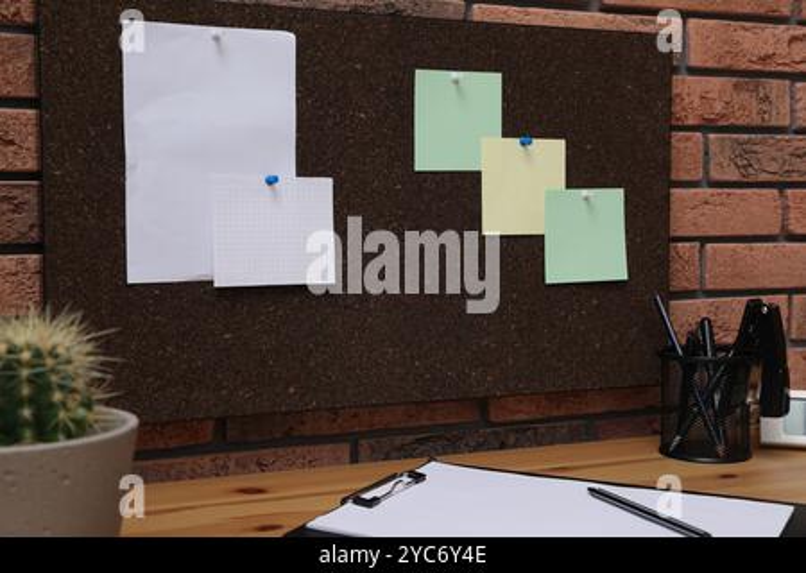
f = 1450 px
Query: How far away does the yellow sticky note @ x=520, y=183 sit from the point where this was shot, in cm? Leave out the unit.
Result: 122.6
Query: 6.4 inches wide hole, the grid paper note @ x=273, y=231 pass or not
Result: yes
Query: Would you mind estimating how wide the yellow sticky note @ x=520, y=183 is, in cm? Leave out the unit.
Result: 6.9
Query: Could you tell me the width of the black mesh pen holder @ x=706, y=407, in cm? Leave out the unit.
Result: 8.7
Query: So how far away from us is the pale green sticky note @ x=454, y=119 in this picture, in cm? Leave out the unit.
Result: 120.1
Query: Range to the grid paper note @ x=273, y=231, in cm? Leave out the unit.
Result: 115.3
